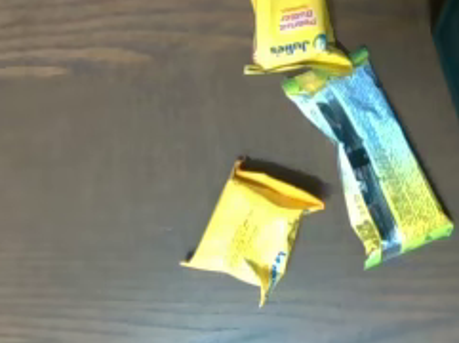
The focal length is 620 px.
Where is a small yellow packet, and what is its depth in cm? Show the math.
Location: (246, 244)
Edge pixels: (230, 276), (281, 182)
Size in the image = sqrt((281 - 230)**2 + (276 - 182)**2) = 107 px
Physical size ~ 6.3 cm
Distance = focal length * physical size / size in the image = 620 * 6.3 / 107 = 36.5 cm
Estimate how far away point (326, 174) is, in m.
0.38
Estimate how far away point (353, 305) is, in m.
0.37
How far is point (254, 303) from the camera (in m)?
0.38
